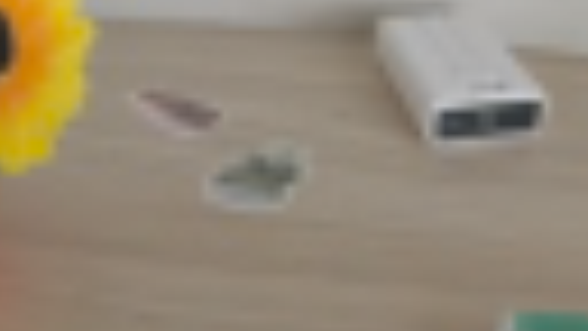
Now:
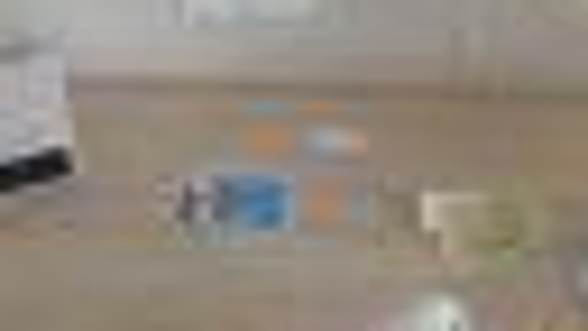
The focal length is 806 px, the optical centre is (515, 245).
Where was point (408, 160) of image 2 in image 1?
out of view
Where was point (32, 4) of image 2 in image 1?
out of view
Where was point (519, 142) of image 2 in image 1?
out of view
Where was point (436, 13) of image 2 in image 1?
out of view
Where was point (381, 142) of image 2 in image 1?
out of view
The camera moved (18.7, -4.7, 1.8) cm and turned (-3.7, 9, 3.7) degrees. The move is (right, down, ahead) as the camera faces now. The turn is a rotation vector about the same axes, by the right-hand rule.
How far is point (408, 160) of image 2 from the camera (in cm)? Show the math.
Same point in image 1: out of view, so can't triangulate
Depth by eye ≈ 46.3 cm
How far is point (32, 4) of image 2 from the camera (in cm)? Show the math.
Same point in image 1: out of view, so can't triangulate
Depth by eye ≈ 43.3 cm
